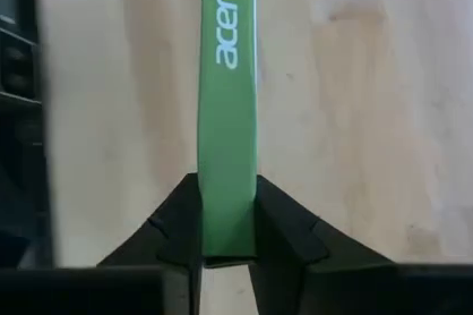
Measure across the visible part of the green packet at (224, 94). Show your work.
Physical size ≈ 1.5 cm
Edge pixels: (199, 94), (255, 94)
Size in the image = 255 - 199 = 56 px
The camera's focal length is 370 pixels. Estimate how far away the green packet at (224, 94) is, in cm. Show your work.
Distance from the camera = focal length × physical size / size in the image = 370 × 1.5 / 56 = 9.9 cm
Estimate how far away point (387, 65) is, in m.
0.221
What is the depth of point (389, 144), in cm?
21.5
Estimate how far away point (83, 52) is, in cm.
26.0
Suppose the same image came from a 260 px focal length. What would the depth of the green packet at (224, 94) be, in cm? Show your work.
Distance from the camera = focal length × physical size / size in the image = 260 × 1.5 / 56 = 7.0 cm
